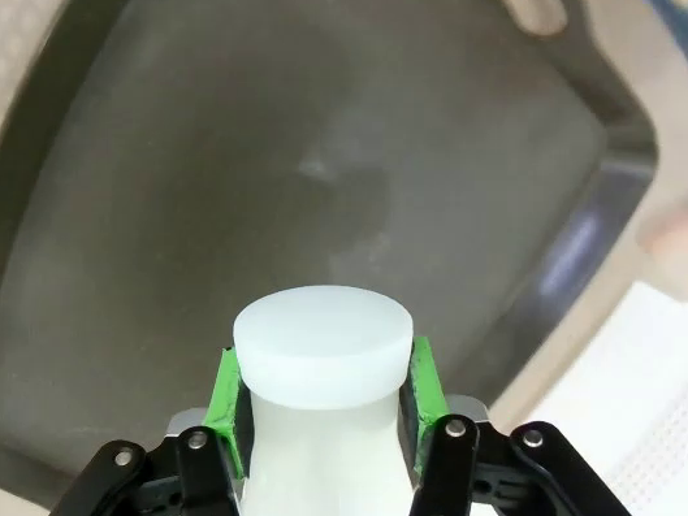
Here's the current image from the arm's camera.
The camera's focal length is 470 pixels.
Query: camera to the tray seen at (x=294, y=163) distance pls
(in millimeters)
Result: 203 millimeters
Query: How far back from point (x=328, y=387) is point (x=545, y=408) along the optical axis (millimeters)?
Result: 153 millimeters
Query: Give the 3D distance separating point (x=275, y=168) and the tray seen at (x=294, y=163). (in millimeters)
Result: 9 millimeters
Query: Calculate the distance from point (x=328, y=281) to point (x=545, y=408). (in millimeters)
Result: 162 millimeters
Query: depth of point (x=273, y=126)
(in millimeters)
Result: 197 millimeters
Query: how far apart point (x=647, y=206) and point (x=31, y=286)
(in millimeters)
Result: 334 millimeters
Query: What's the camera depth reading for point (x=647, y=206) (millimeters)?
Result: 230 millimeters
